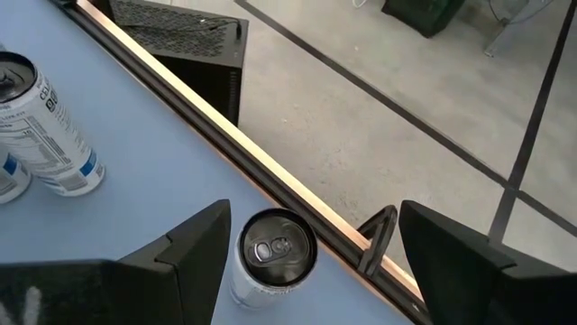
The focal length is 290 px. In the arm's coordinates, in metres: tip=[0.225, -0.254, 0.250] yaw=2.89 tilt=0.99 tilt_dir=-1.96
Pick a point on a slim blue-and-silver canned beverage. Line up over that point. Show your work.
Slim blue-and-silver canned beverage: at (41, 136)
Spot straight below the gripper: (278, 276)
Error right in the picture ≈ -0.200 m
Error up in the picture ≈ 0.108 m
Picture right, in the arm's axes = (cos(yaw), sin(yaw)) = (cos(2.89), sin(2.89)) = (-0.969, 0.249)
Picture up, in the arm's axes = (-sin(yaw), cos(yaw)) = (-0.249, -0.969)
Move = error right * picture right + error up * picture up = -0.200 * (-0.969, 0.249) + 0.108 * (-0.249, -0.969) = (0.167, -0.154) m
Target = tip + move = (0.225, -0.254) + (0.167, -0.154) = (0.392, -0.408) m
Distance to move = sqrt(0.167^2 + (-0.154)^2) = 0.227 m
Lined up before the move (within 0.02 m)? 0.227 >= 0.02, so no
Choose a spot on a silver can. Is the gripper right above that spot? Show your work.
Silver can: at (275, 247)
Spot straight below the gripper: (278, 276)
Error right in the picture ≈ -0.004 m
Error up in the picture ≈ 0.018 m
Picture right, in the arm's axes = (cos(yaw), sin(yaw)) = (cos(2.89), sin(2.89)) = (-0.969, 0.249)
Picture up, in the arm's axes = (-sin(yaw), cos(yaw)) = (-0.249, -0.969)
Move = error right * picture right + error up * picture up = -0.004 * (-0.969, 0.249) + 0.018 * (-0.249, -0.969) = (-0.001, -0.018) m
Target = tip + move = (0.225, -0.254) + (-0.001, -0.018) = (0.224, -0.272) m
Distance to move = sqrt((-0.001)^2 + (-0.018)^2) = 0.018 m
Lined up (within 0.02 m)? 0.018 < 0.02, so yes
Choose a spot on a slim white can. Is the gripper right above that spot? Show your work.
Slim white can: at (14, 175)
Spot straight below the gripper: (278, 276)
Error right in the picture ≈ -0.266 m
Error up in the picture ≈ 0.113 m
Picture right, in the arm's axes = (cos(yaw), sin(yaw)) = (cos(2.89), sin(2.89)) = (-0.969, 0.249)
Picture up, in the arm's axes = (-sin(yaw), cos(yaw)) = (-0.249, -0.969)
Move = error right * picture right + error up * picture up = -0.266 * (-0.969, 0.249) + 0.113 * (-0.249, -0.969) = (0.230, -0.176) m
Target = tip + move = (0.225, -0.254) + (0.230, -0.176) = (0.455, -0.430) m
Distance to move = sqrt(0.230^2 + (-0.176)^2) = 0.290 m
Lined up (within 0.02 m)? 0.290 >= 0.02, so no
